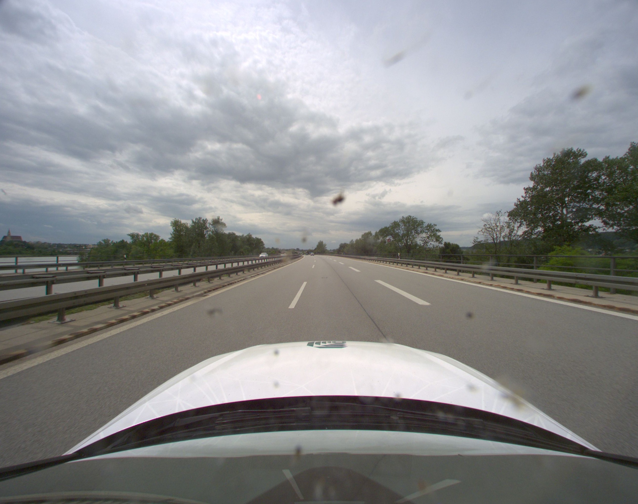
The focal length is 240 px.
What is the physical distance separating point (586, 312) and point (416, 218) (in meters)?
61.0

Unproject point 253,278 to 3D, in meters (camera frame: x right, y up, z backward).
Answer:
(-4.33, -1.70, -14.72)

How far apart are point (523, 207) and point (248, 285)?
55.3 metres

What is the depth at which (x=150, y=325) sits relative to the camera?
201 inches

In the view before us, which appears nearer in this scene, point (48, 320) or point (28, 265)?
point (48, 320)

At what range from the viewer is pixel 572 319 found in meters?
4.78

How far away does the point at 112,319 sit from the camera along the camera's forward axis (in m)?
5.44

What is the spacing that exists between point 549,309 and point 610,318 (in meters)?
0.95

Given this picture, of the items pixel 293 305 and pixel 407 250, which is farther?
pixel 407 250

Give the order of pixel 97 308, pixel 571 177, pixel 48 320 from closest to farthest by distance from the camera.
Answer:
pixel 48 320, pixel 97 308, pixel 571 177

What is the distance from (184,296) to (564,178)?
57.4 metres

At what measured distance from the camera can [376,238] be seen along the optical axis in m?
77.6

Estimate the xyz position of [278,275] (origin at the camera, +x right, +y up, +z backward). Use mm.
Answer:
(-3169, -1693, -16678)

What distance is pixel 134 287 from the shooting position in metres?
6.63

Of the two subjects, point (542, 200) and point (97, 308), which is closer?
point (97, 308)

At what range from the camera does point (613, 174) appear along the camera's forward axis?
129 feet

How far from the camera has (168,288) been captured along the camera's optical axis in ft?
30.3

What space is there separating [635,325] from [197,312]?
9.16 m

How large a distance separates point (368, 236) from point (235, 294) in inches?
2766

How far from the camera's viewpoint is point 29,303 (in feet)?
14.0

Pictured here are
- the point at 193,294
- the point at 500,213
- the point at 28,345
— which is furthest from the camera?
the point at 500,213

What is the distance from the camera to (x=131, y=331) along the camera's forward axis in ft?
15.8

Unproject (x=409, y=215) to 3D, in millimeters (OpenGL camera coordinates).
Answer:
(23698, 9585, -65725)
